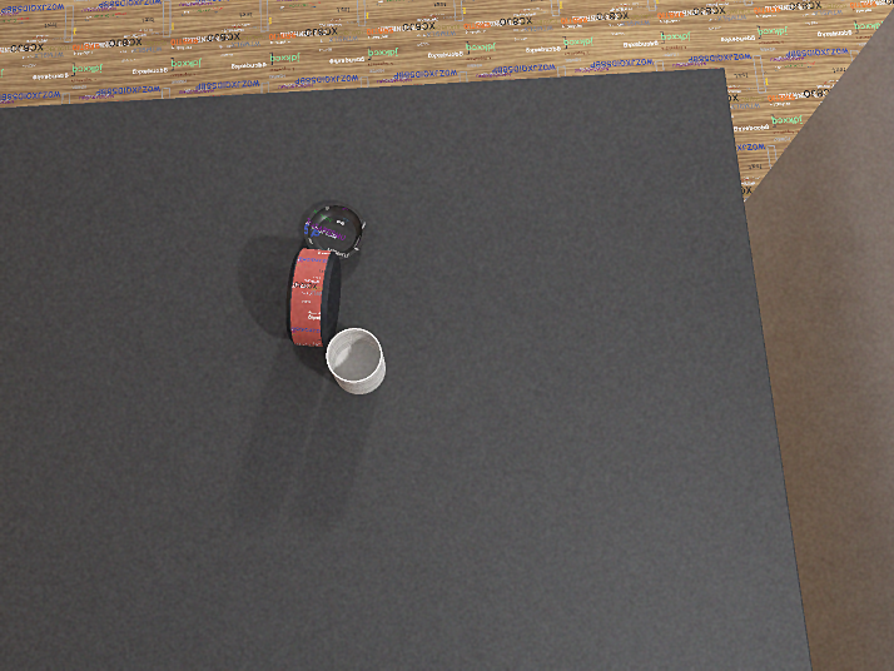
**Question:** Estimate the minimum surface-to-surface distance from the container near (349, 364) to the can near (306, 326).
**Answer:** 0.4 cm.

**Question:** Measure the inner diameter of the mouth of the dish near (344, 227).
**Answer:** 5.1 cm.

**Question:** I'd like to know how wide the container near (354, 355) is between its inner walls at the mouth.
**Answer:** 4.5 cm.

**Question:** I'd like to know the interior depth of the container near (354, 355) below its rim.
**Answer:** 5.1 cm.

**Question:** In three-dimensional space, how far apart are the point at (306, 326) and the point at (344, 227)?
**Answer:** 13.4 cm.

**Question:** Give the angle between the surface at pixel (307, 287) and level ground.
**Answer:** 4 deg.

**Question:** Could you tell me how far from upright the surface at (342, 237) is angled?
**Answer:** 90 deg.

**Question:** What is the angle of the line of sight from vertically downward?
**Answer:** 14 deg.

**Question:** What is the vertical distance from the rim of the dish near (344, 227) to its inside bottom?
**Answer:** 0.8 cm.

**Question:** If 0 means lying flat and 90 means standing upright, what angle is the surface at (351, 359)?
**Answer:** 0 deg.

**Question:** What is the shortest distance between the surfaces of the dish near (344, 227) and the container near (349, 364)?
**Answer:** 8.0 cm.

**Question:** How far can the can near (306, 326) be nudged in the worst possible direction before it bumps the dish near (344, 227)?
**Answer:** 1.4 cm.

